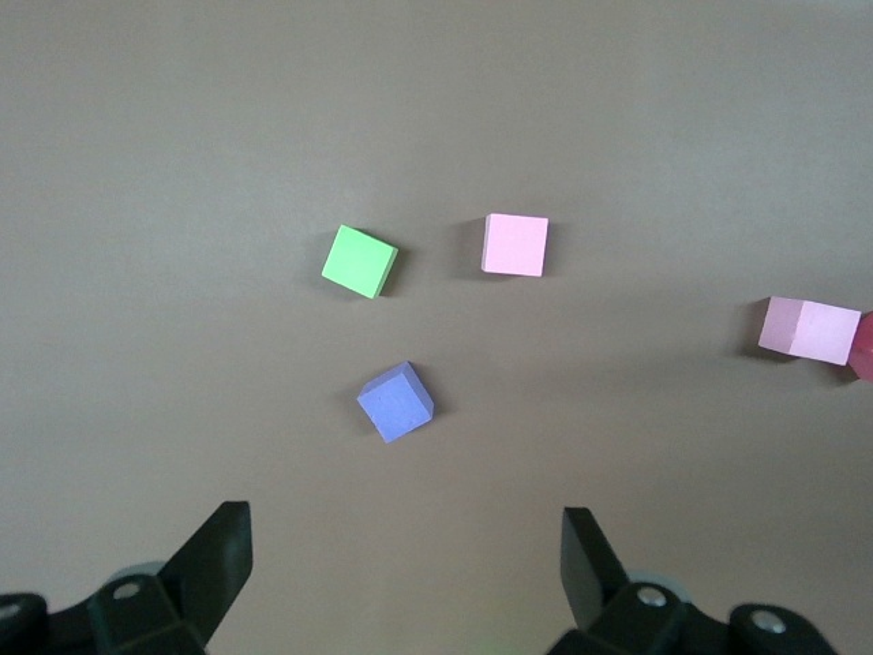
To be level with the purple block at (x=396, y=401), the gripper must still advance 412mm.
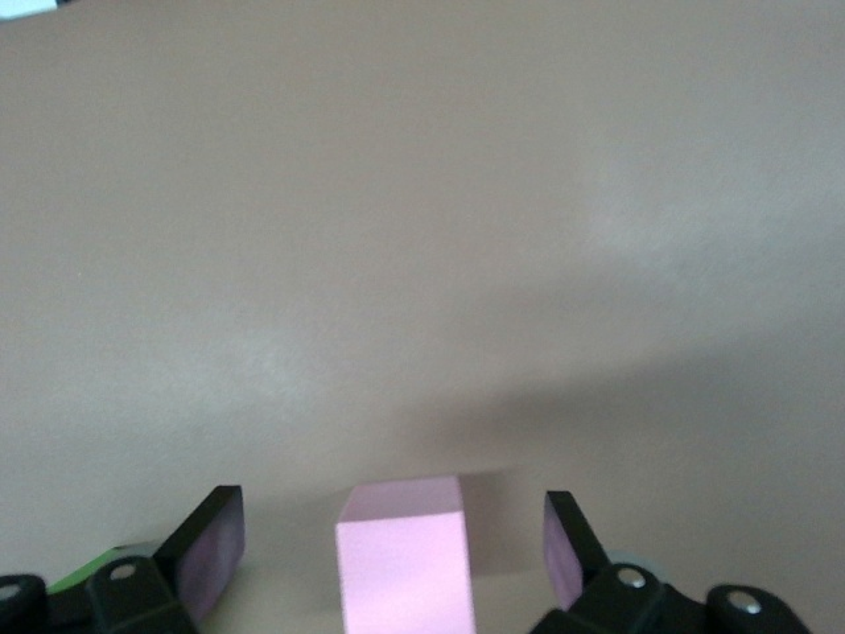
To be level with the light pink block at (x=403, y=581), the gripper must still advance 65mm.
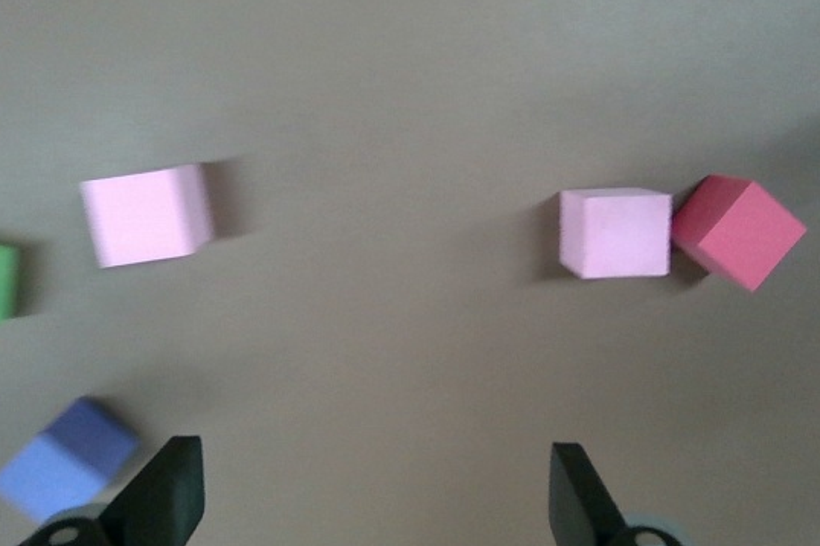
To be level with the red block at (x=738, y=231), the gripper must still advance 275mm.
